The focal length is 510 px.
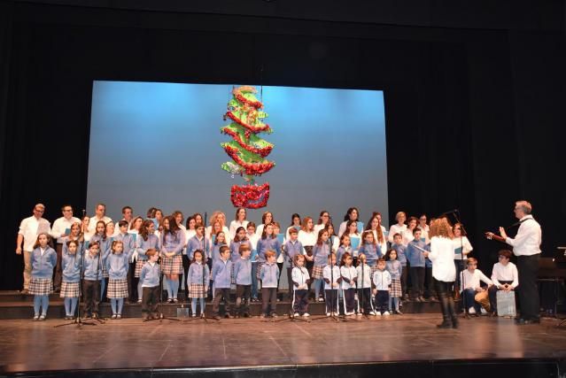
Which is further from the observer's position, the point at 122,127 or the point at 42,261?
the point at 122,127

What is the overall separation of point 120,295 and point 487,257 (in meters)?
6.17

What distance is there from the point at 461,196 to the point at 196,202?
16.7 feet

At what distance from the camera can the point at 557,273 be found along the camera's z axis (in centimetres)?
589

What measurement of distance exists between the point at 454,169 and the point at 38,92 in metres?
7.85

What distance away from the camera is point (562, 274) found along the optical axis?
5781mm

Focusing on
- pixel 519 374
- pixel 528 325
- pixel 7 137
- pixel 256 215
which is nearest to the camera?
pixel 519 374

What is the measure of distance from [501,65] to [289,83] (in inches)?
155

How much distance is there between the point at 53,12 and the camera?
26.6 feet

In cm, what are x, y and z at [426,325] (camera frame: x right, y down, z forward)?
(168, 159, 593)

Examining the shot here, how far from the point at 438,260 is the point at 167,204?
18.9 feet

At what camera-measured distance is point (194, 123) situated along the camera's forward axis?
999 centimetres

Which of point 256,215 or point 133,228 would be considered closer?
point 133,228

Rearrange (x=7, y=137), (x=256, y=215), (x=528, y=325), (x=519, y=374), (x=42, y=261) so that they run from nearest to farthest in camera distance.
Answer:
1. (x=519, y=374)
2. (x=528, y=325)
3. (x=42, y=261)
4. (x=7, y=137)
5. (x=256, y=215)

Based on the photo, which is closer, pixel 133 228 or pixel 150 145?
pixel 133 228

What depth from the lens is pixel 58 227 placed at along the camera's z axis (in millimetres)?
7777

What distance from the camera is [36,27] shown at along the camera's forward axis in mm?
9062

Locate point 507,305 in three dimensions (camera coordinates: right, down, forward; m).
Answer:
(3.23, 1.69, 7.33)

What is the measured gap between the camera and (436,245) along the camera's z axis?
5.61 meters

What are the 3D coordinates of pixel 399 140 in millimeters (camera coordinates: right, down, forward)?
(2445, -1019, 10625)

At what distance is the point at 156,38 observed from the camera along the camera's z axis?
30.8ft

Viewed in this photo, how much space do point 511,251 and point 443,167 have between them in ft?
7.52

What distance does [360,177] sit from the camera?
1031 centimetres
